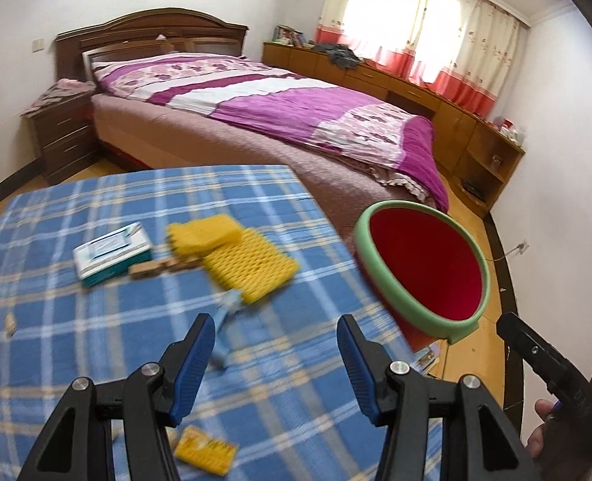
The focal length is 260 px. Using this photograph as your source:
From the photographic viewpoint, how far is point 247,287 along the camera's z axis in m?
0.24

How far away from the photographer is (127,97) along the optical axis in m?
1.04

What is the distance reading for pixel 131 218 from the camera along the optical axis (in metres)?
0.29

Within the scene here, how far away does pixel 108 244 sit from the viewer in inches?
9.14

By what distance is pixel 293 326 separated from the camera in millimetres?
245

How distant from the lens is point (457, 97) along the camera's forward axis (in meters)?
2.32

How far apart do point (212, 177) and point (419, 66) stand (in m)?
3.24

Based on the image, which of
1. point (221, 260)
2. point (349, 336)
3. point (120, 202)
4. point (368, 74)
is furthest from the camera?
point (368, 74)

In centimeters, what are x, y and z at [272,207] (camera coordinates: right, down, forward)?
(-3.5, -4.9, 37.9)

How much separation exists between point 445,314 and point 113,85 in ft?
6.25

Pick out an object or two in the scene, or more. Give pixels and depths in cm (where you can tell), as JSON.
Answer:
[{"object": "light blue scrap", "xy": [225, 310], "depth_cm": 22.1}, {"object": "blue checked tablecloth", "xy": [72, 310], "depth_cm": 18.2}, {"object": "purple quilt", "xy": [282, 97]}, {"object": "yellow wrapper", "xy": [207, 451], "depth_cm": 13.0}]

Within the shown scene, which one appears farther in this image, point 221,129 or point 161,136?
point 161,136

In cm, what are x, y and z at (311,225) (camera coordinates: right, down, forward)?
(2.2, -2.2, 37.0)

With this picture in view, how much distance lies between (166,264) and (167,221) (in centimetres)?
8.1

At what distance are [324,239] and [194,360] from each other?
0.935 ft

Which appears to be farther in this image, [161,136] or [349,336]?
[161,136]

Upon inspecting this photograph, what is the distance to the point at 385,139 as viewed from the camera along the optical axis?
97.6 centimetres

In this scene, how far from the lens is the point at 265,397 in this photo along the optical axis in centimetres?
18.7
